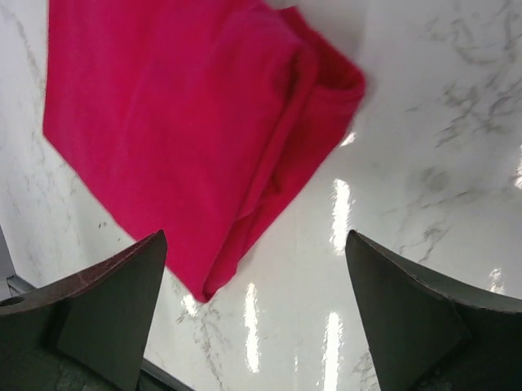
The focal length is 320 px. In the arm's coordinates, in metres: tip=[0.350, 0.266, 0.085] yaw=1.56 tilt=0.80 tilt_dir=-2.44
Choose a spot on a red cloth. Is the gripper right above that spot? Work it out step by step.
Red cloth: at (194, 113)
Going straight down, the gripper lands at: (317, 201)
Gap right in the picture ~ -0.073 m
Gap up in the picture ~ 0.055 m
Picture right, in the arm's axes = (cos(yaw), sin(yaw)) = (cos(1.56), sin(1.56)) = (0.011, 1.000)
Picture up, in the arm's axes = (-sin(yaw), cos(yaw)) = (-1.000, 0.011)
Move = gap right * picture right + gap up * picture up = -0.073 * (0.011, 1.000) + 0.055 * (-1.000, 0.011) = (-0.056, -0.072) m
Goal = tip + move = (0.350, 0.266) + (-0.056, -0.072) = (0.294, 0.194) m
Distance to move = sqrt((-0.056)**2 + (-0.072)**2) = 0.091 m
Lined up (within 0.02 m)? 0.091 >= 0.02, so no
